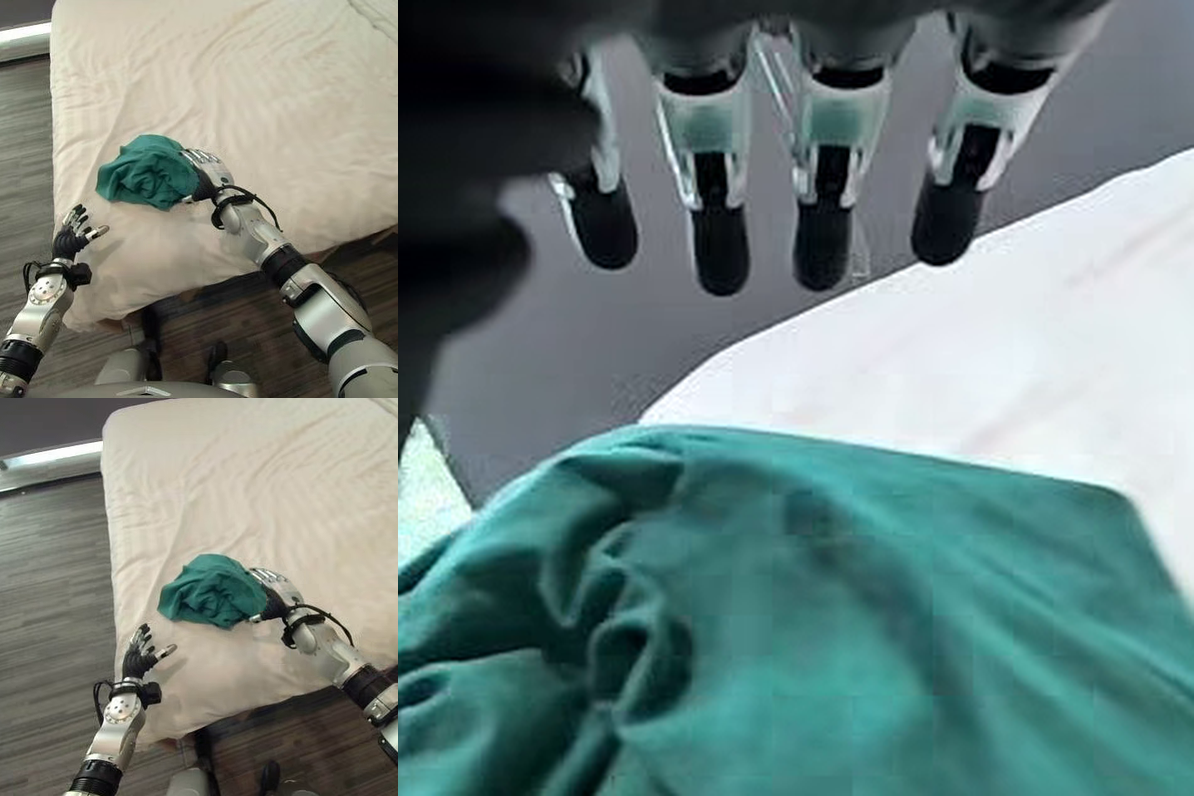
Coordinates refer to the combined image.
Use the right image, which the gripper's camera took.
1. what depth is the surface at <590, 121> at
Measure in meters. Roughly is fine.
I'd say 0.07 m.
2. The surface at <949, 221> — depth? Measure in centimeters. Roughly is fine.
Looks like 16 cm.
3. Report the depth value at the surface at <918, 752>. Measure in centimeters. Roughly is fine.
Close to 13 cm.
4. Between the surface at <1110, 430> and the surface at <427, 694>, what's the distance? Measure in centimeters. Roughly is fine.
That's roughly 28 cm.
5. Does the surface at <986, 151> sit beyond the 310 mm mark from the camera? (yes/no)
no
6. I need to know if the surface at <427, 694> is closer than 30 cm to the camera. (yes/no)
yes
